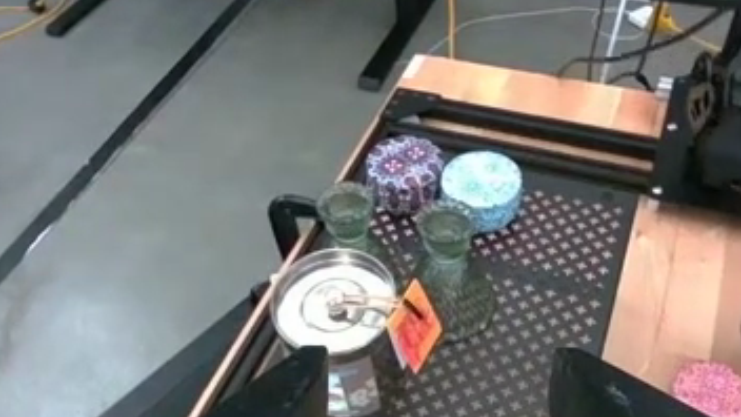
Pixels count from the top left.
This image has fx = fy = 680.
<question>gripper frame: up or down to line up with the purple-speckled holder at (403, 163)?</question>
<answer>down</answer>
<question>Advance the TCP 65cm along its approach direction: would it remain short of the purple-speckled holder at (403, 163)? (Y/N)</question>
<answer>N</answer>
